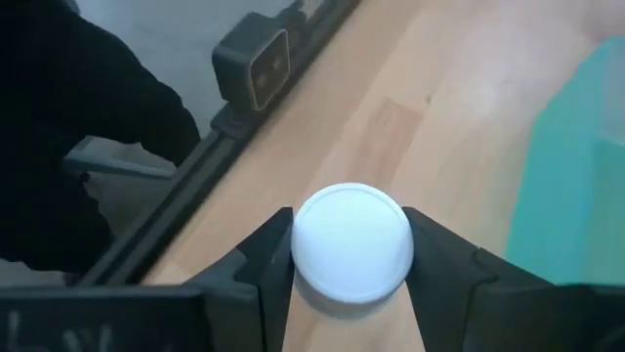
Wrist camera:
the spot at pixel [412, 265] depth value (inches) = 3
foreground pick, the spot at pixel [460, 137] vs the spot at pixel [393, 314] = spot at pixel [393, 314]
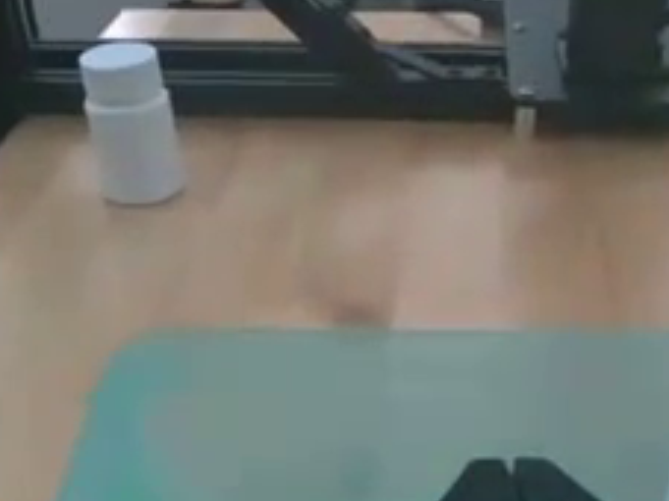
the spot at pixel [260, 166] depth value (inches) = 21
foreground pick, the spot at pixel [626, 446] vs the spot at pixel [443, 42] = spot at pixel [626, 446]
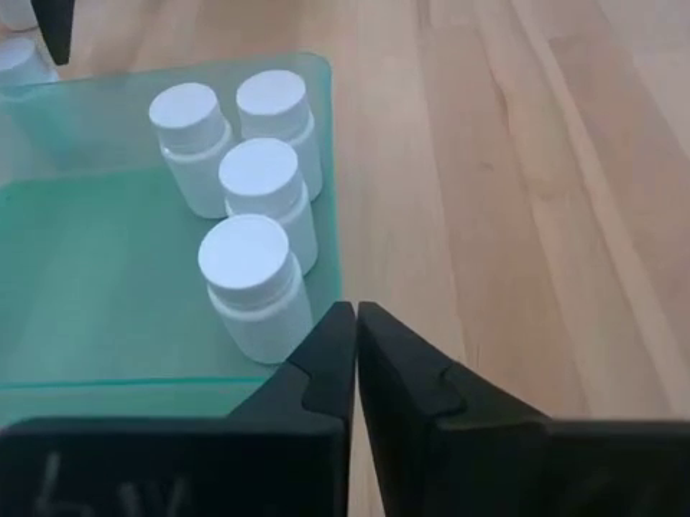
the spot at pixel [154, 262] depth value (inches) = 10
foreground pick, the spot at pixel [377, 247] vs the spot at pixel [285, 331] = spot at pixel [285, 331]
